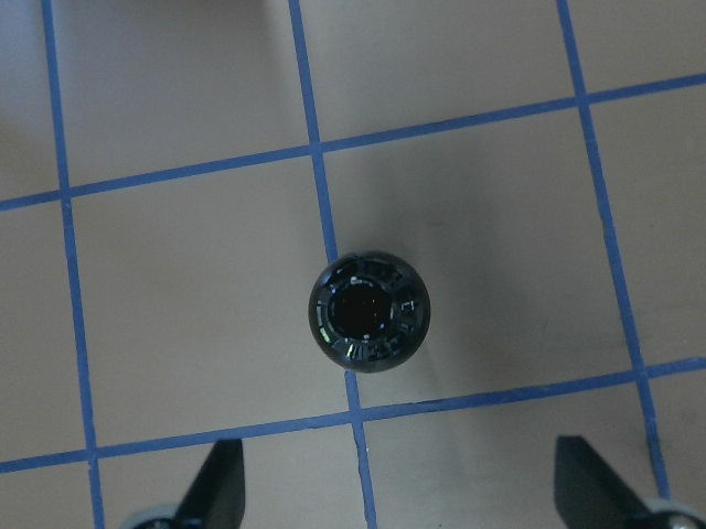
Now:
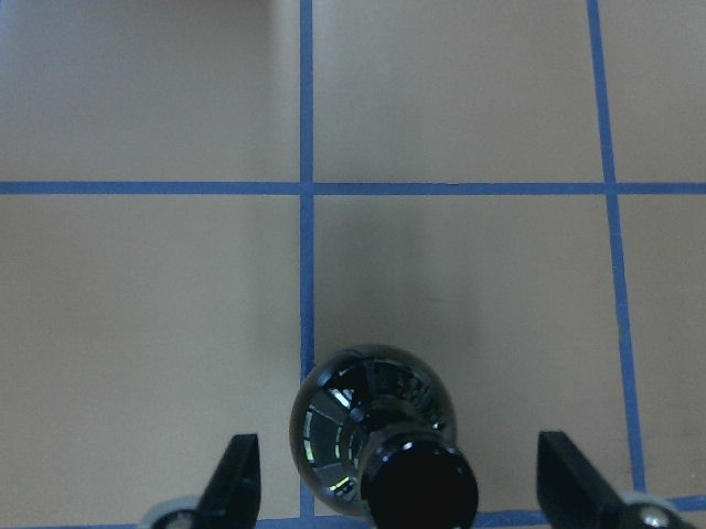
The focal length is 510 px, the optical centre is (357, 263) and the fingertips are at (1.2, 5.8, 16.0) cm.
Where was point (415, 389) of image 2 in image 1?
[395, 279]
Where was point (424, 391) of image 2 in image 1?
[402, 281]
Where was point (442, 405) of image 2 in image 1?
[417, 290]
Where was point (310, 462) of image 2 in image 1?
[328, 342]
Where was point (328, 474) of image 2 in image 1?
[341, 346]
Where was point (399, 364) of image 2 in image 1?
[386, 262]
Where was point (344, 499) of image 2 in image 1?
[358, 360]
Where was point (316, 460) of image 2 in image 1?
[331, 340]
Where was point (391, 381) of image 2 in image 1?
[375, 273]
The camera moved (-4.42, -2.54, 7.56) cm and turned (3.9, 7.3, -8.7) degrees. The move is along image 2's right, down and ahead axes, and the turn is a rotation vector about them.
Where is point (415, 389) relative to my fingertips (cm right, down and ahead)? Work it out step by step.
Match in image 1: (395, 279)
Lens distortion: small
With the camera's turn undone = (395, 279) rotated by (-3.9, -7.3, 8.7) degrees = (325, 314)
Shift in x = 325 - 415 = -90 px
Pixels from centre = 325 - 357 = -32 px
Depth = (focal length · move right - pixels from centre · move ahead) / shift = (510 · (-4.42) - (-32) · 7.56) / (-90) = (-2254.2 - (-241.92)) / (-90) = -2012.28 / (-90) = 22.4 cm
Right of the camera = (x - centre x) · depth / focal length = (415 - 357) · 22.4 / 510 = 2.5 cm
Down from the camera = (y - centre y) · depth / focal length = (389 - 263) · 22.4 / 510 = 5.5 cm
From the fingertips = (right, down, depth) - fingertips = (2.5, 5.5, 22.4) - (1.2, 5.8, 16.0) = (1.3, -0.3, 6.4) cm
Would the fingertips close on that exact spot? no
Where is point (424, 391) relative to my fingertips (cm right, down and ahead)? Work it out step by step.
Match in image 1: (402, 281)
Lens distortion: small
With the camera's turn undone = (402, 281) rotated by (-3.9, -7.3, 8.7) degrees = (331, 317)
Shift in x = 331 - 424 = -93 px
Pixels from centre = 331 - 357 = -26 px
Depth = (focal length · move right - pixels from centre · move ahead) / shift = (510 · (-4.42) - (-26) · 7.56) / (-93) = (-2254.2 - (-196.56)) / (-93) = -2057.64 / (-93) = 22.1 cm
Right of the camera = (x - centre x) · depth / focal length = (424 - 357) · 22.1 / 510 = 2.9 cm
Down from the camera = (y - centre y) · depth / focal length = (391 - 263) · 22.1 / 510 = 5.5 cm
From the fingertips = (right, down, depth) - fingertips = (2.9, 5.5, 22.1) - (1.2, 5.8, 16.0) = (1.7, -0.3, 6.1) cm
Would the fingertips close on that exact spot? no
